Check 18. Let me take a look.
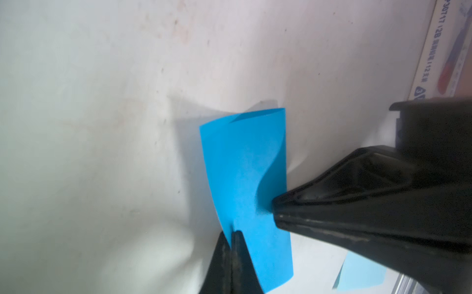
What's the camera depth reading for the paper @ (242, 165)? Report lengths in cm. 9.3 cm, roughly.
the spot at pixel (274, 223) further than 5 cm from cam yep
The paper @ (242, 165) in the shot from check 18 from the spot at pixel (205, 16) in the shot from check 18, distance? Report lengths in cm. I'd say 6.8 cm.
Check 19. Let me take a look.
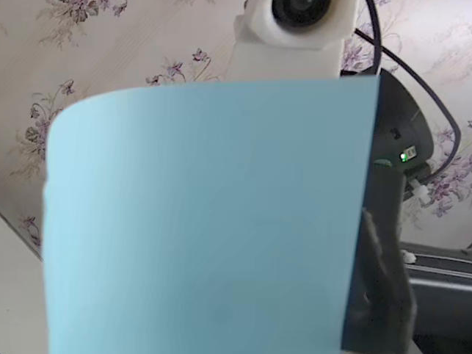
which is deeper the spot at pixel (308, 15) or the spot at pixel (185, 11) The spot at pixel (185, 11) is the farther one.
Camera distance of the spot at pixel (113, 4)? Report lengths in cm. The spot at pixel (113, 4) sits about 74.4 cm away.
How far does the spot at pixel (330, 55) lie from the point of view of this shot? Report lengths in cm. 21.9 cm.
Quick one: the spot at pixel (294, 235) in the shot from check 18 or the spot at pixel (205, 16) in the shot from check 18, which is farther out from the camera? Looks like the spot at pixel (294, 235) in the shot from check 18.
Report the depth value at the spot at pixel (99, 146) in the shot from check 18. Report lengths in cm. It's about 6.2 cm away.
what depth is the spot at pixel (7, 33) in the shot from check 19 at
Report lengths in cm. Looks like 72.6 cm.
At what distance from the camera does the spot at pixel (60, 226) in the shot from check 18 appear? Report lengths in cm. About 6.3 cm.
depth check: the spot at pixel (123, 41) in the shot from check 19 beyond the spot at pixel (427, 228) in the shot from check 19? nope
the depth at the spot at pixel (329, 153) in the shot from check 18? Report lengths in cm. 12.4 cm.
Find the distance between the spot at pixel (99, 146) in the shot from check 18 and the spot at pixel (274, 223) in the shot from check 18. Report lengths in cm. About 10.7 cm.
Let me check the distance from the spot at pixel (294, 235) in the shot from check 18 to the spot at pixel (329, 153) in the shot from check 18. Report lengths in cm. It comes to 6.5 cm.
